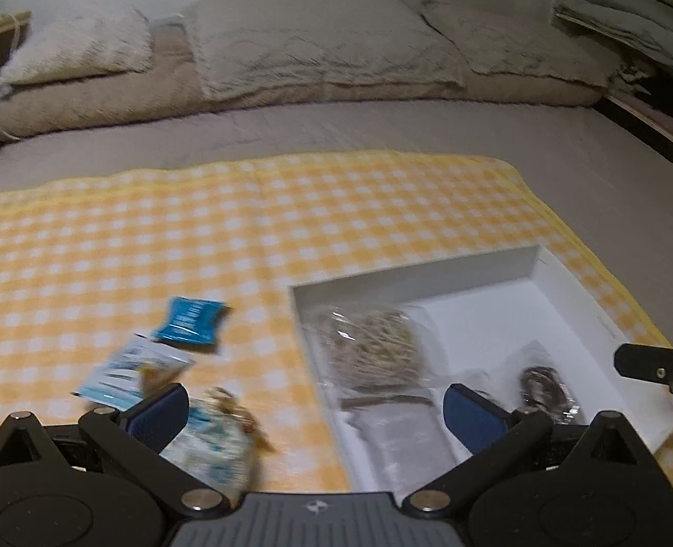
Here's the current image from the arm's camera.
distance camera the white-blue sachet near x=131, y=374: 10.5 inches
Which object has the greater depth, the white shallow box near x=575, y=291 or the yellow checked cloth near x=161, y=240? the yellow checked cloth
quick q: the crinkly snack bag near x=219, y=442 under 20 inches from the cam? yes
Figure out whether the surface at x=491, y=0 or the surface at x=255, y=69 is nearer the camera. the surface at x=255, y=69
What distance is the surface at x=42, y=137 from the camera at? 24.9 inches
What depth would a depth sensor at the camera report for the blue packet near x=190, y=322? 13.3 inches
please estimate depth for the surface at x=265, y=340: 13.8 inches
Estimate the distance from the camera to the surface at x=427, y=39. 36.1 inches
